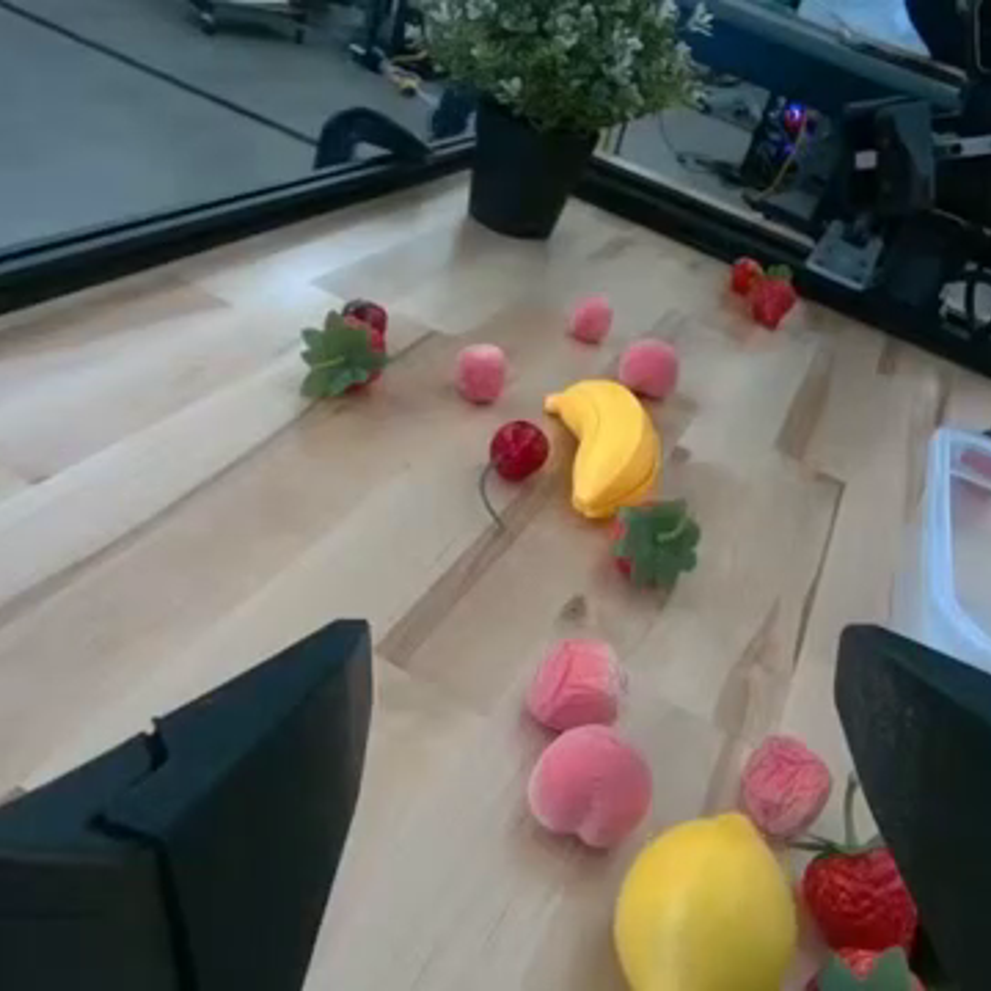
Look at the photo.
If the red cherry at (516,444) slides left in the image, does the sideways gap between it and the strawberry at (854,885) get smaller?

No.

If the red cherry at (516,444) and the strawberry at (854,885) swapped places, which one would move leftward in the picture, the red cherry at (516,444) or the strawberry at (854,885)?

The strawberry.

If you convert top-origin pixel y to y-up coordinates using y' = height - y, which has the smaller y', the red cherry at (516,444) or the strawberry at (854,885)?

The strawberry.

